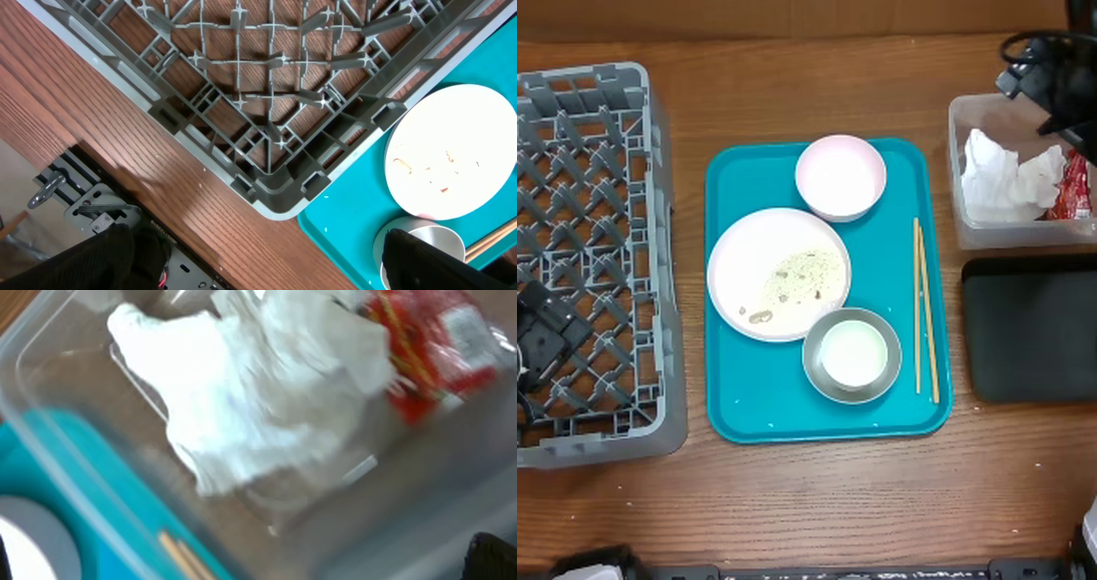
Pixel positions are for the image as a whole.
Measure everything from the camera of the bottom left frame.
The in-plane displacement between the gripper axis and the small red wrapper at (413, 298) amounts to 8.9 cm right and 1.1 cm up.
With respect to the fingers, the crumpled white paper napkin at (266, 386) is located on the right.
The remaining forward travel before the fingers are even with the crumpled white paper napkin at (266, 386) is 15.7 cm.
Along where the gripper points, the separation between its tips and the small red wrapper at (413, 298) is 16.2 cm.
